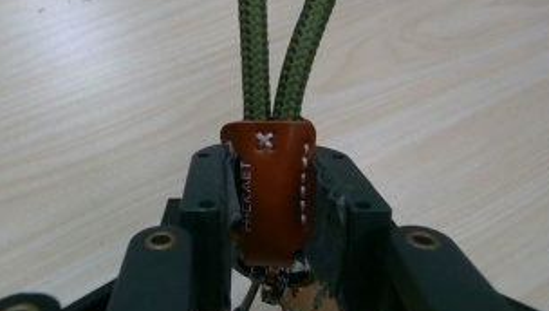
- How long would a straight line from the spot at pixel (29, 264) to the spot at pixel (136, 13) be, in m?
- approx 0.174 meters
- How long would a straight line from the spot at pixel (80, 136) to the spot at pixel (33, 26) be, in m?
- approx 0.104 meters
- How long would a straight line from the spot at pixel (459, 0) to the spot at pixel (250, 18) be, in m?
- approx 0.258 meters
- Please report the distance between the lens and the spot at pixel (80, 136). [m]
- That's 0.194 meters.
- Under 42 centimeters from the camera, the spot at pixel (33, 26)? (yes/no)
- Yes.
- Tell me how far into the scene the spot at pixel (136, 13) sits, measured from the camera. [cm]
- I'd estimate 25.6 centimeters.
